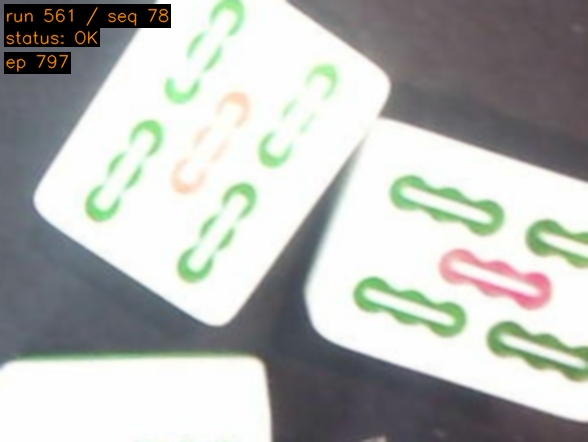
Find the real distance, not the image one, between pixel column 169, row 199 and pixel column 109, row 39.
0.035 m.
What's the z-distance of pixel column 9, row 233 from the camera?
0.137 m.
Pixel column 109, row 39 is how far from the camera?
0.132 m.
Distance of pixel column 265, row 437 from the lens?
0.124 m.
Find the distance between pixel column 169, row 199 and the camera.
0.114 m.
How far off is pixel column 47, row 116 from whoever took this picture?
0.133 m.
